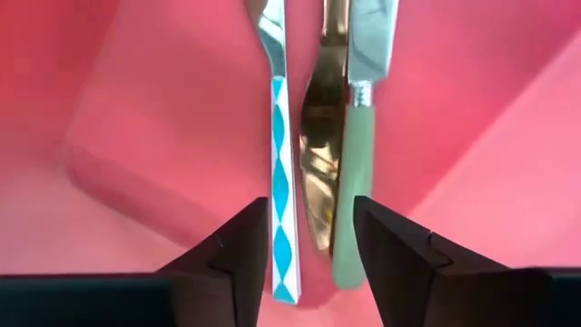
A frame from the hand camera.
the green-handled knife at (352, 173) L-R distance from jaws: 2 centimetres to the right
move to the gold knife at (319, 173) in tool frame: 0 centimetres to the right, 0 centimetres up and 3 centimetres forward
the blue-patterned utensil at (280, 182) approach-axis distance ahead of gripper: 3 centimetres
